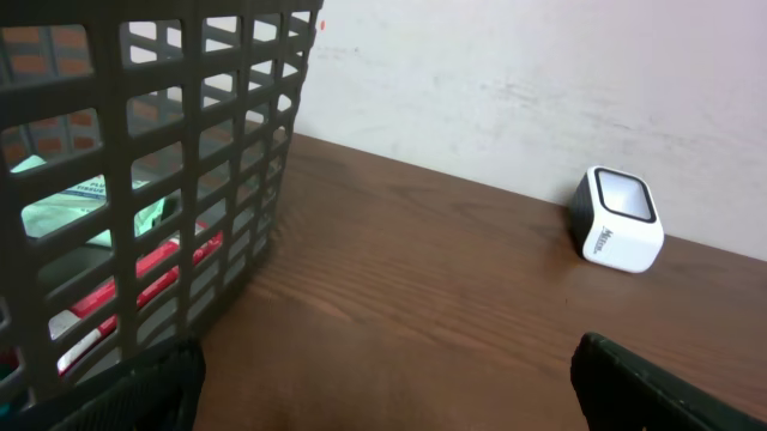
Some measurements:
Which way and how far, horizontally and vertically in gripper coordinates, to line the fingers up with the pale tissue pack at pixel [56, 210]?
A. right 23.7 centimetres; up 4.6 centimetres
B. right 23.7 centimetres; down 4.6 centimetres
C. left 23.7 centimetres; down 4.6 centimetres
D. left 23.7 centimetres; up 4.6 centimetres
C
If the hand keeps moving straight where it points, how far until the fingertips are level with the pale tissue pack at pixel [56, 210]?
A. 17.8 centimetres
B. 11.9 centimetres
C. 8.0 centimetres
A
